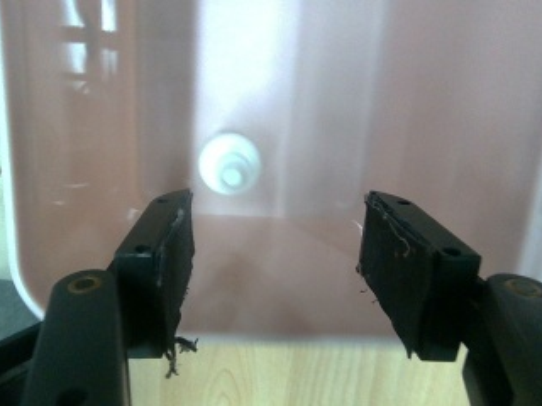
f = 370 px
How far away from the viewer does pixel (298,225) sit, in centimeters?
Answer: 24.1 cm
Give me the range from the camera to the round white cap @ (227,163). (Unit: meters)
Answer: 0.224 m
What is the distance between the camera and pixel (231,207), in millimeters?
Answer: 232 mm
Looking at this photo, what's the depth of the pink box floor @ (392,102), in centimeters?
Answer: 22.6 cm
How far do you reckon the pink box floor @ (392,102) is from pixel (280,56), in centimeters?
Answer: 7.2 cm
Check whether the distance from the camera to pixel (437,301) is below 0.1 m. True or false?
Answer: true
